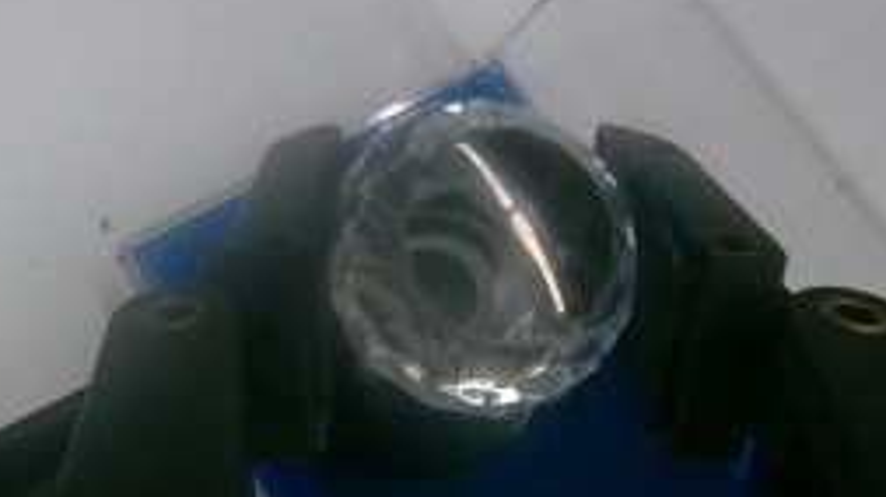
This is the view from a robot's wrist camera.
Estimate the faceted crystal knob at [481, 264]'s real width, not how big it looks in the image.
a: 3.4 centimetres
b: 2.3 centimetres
a
